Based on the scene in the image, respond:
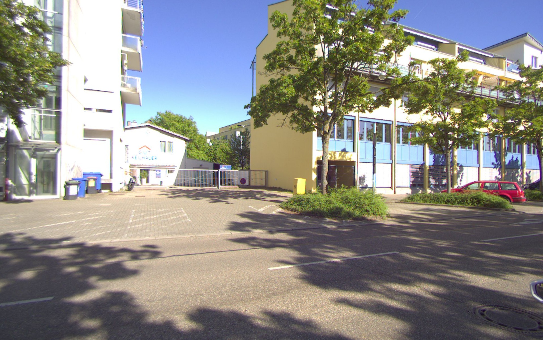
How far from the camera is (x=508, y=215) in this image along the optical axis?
1235 centimetres

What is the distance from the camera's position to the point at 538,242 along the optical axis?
6.80 m

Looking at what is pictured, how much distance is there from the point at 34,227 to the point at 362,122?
21.2m

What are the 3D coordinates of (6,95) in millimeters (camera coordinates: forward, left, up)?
(10526, 10108, 2769)

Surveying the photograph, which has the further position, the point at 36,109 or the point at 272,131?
the point at 272,131

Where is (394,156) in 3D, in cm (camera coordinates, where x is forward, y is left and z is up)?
(2416, -1050, 133)

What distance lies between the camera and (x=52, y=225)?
26.6ft

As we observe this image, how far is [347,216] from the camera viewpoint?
1083cm

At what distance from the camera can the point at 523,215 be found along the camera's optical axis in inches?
483

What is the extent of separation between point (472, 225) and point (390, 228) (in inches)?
123

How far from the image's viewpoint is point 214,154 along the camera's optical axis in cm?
5553

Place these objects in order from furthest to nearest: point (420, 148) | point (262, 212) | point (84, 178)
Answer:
point (420, 148) → point (84, 178) → point (262, 212)

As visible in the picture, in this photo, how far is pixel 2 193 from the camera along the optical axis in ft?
43.7

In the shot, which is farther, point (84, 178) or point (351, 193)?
point (84, 178)

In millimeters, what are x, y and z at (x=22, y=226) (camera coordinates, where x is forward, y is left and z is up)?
(8019, 7222, -1513)

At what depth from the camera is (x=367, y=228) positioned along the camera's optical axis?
8.88 metres

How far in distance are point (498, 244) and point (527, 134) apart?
2064 cm

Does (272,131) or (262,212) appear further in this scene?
(272,131)

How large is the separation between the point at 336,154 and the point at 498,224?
1256cm

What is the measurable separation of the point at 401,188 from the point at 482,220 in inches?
548

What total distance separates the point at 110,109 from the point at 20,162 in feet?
20.8

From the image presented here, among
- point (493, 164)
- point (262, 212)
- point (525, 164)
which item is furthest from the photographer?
point (525, 164)

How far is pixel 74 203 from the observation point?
12.3 metres
